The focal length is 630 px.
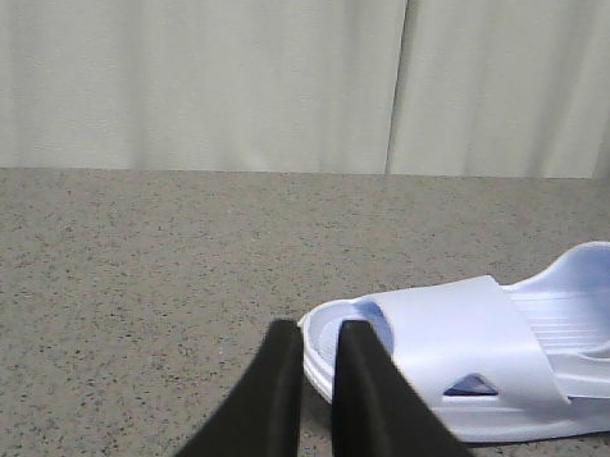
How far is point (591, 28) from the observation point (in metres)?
0.647

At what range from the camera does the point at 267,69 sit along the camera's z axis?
593mm

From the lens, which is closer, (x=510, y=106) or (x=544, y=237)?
(x=544, y=237)

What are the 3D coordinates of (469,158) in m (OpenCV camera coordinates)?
(0.183, -0.078, 0.693)

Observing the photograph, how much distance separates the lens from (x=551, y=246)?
1.857ft

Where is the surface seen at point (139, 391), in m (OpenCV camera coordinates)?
(-0.089, 0.087, 0.352)

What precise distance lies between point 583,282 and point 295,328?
339 mm

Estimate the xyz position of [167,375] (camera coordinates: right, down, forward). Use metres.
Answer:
(-0.077, 0.082, 0.364)

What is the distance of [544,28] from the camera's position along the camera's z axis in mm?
641

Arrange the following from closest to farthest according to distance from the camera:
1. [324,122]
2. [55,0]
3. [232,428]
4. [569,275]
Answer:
1. [232,428]
2. [569,275]
3. [55,0]
4. [324,122]

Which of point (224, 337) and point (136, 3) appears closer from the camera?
point (224, 337)

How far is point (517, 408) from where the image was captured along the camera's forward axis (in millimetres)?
328

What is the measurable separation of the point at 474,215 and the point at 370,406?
543mm

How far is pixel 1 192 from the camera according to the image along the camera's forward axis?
533mm

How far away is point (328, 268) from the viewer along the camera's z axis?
0.487 meters

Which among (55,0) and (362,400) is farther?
(55,0)

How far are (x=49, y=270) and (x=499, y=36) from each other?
0.476 metres

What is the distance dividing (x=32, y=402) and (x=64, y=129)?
30.9cm

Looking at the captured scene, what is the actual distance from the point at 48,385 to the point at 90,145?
297mm

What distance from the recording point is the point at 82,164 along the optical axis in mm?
597

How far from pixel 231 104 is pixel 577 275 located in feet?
1.158

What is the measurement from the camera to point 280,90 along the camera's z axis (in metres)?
0.605

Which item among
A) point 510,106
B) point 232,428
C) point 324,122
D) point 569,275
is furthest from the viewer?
point 510,106
